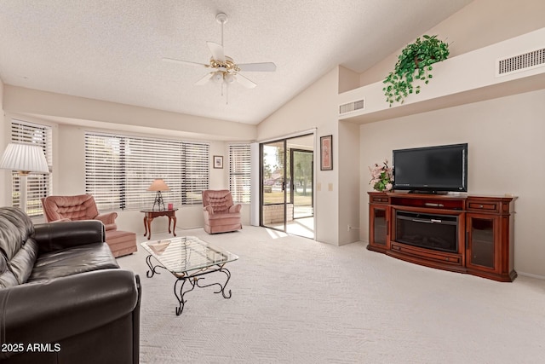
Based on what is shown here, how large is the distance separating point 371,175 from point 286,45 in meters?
2.57

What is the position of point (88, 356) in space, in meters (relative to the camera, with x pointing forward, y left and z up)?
(1.29, 0.91, -0.87)

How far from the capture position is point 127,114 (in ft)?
16.1

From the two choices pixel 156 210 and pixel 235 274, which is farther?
pixel 156 210

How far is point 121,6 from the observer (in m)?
2.79

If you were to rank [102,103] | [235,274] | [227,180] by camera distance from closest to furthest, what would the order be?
[235,274] < [102,103] < [227,180]

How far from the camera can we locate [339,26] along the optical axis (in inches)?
141

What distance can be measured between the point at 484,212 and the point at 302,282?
2.37m

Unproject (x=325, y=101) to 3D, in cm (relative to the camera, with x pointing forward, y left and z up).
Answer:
(480, -99, 151)

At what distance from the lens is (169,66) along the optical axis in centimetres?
394

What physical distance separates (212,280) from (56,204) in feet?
9.65

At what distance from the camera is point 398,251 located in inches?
155

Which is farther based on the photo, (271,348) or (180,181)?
(180,181)

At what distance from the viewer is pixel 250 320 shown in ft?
7.30

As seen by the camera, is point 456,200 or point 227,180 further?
point 227,180

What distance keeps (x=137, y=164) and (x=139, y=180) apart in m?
0.36

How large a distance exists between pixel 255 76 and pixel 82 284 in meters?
4.07

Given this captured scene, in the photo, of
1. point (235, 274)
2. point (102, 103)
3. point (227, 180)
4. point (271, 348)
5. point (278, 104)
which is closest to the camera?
point (271, 348)

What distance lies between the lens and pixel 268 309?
2.41 m

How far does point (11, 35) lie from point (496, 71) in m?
5.55

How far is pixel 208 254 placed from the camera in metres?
2.84

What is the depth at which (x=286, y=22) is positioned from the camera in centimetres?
337

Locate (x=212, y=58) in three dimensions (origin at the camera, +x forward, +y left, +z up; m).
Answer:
(2.68, 0.62, 1.28)
